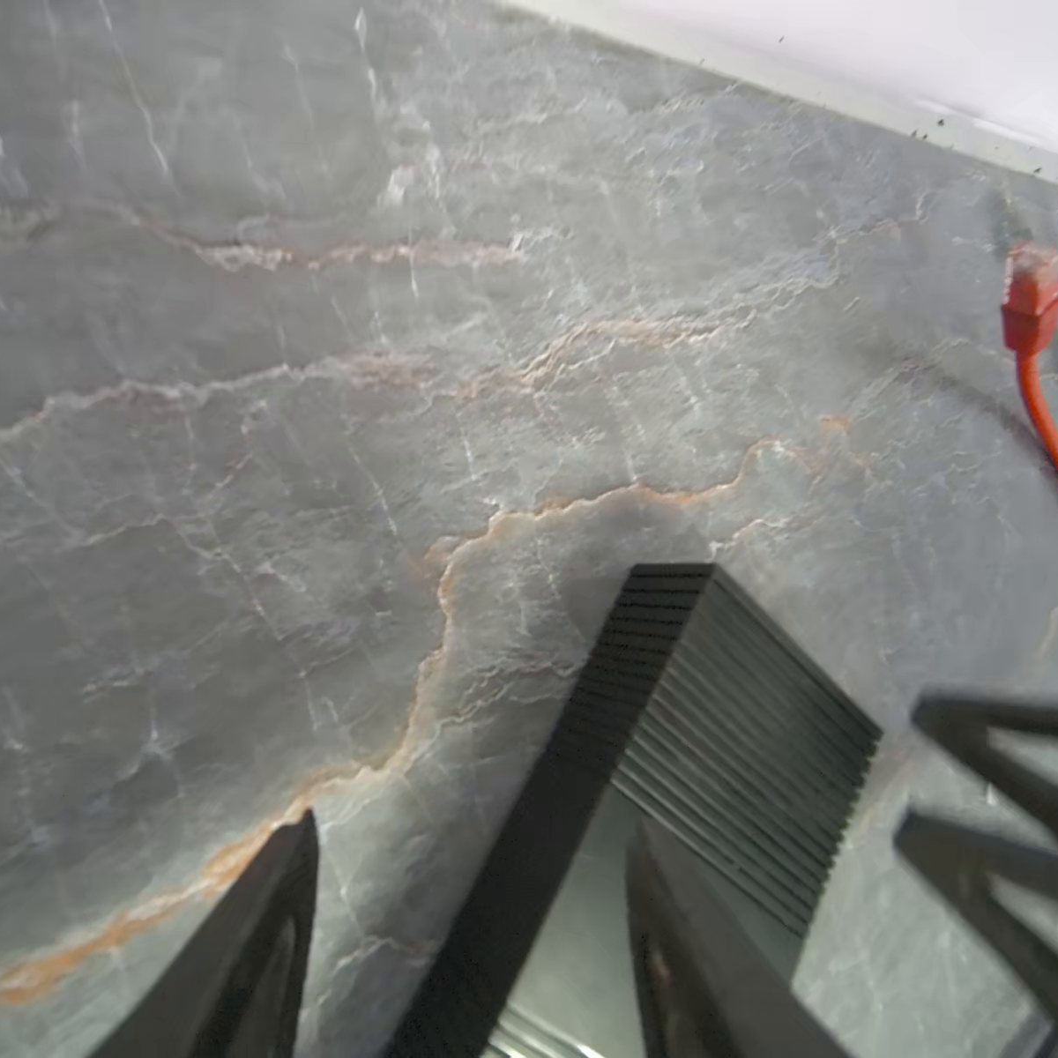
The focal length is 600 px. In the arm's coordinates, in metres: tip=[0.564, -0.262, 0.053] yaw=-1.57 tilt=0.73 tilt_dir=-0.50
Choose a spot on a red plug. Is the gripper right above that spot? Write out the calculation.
Red plug: pixel (1028, 317)
Spot straight below the gripper: (389, 806)
Gap right in the picture ≈ 0.209 m
Gap up in the picture ≈ 0.129 m
Picture right, in the arm's axes = (cos(yaw), sin(yaw)) = (cos(-1.57), sin(-1.57)) = (0.001, -1.000)
Picture up, in the arm's axes = (-sin(yaw), cos(yaw)) = (1.000, 0.001)
Move = gap right × picture right + gap up × picture up = 0.209 × (0.001, -1.000) + 0.129 × (1.000, 0.001) = (0.129, -0.209) m
Target = tip + move = (0.564, -0.262) + (0.129, -0.209) = (0.693, -0.471) m
Length of the move = √(0.129² + (-0.209)²) = 0.246 m
Lined up (within 0.02 m)? 0.246 ≥ 0.02, so no
